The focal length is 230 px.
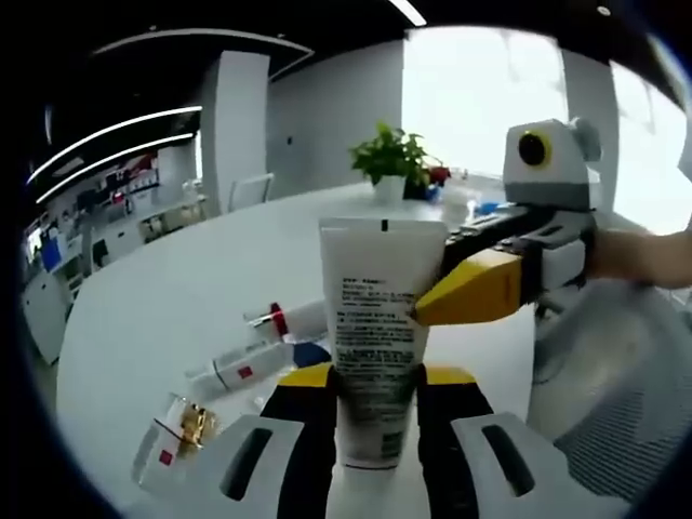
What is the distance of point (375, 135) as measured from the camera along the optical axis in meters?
2.234

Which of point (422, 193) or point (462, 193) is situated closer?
point (462, 193)

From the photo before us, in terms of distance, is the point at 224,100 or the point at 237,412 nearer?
the point at 237,412

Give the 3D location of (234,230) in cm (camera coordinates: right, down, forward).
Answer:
(-45.1, -12.0, 66.7)

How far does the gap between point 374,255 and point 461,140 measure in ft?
7.653

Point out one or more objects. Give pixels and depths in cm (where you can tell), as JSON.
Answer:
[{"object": "soft white tube", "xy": [375, 346], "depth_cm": 8.8}, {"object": "white pillar", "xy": [233, 119], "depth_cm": 181.5}, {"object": "office chair", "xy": [251, 190], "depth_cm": 109.5}, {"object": "potted plant", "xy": [389, 162], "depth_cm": 87.2}, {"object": "bright window", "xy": [476, 87]}]

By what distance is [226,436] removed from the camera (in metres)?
0.046

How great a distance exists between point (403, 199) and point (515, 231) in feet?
3.277

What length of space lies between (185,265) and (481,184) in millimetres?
2018

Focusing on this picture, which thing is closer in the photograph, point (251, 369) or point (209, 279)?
point (251, 369)

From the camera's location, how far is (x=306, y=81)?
88.27 inches

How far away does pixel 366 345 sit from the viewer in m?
0.089

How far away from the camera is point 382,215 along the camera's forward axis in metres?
0.797

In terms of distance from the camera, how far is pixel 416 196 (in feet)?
3.520

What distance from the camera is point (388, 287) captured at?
81 mm

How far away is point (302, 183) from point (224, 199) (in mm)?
1136

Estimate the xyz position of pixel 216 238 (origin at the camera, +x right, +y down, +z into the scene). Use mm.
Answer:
(-479, -89, 605)

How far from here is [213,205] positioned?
2.195m
